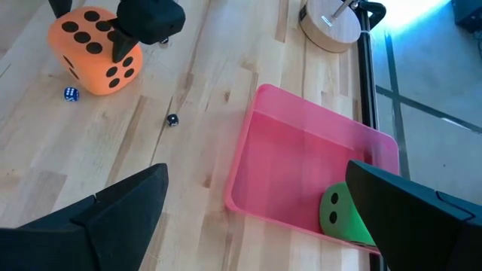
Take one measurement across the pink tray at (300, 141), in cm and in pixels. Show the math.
Real span ≈ 18.8 cm
Opposite edges: (298, 229), (334, 113)
Span in pixels = √((334 − 298)² + (229 − 113)²) = 121 px
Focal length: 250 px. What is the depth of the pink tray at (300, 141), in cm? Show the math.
Depth = focal length × real span ÷ span in pixels = 250 × 18.8 ÷ 121 = 38.8 cm
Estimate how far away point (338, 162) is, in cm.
43.6
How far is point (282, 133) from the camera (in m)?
0.421
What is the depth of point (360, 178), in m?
0.097
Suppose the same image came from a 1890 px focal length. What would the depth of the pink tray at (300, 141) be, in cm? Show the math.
Depth = focal length × real span ÷ span in pixels = 1890 × 18.8 ÷ 121 = 293.7 cm
